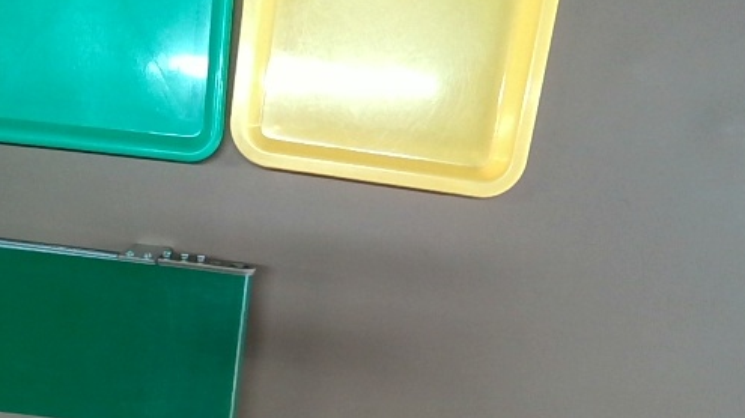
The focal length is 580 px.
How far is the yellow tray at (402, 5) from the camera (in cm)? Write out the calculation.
Physical size ≈ 26.5 cm
Edges: (242, 9), (547, 45)
Size in pixels = √((547 − 242)² + (45 − 9)²) = 307 px
Distance from the camera = focal length × physical size ÷ size in pixels = 580 × 26.5 ÷ 307 = 50.1 cm
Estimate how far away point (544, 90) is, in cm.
53.3
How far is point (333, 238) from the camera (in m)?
0.555
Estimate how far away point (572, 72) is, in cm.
53.0
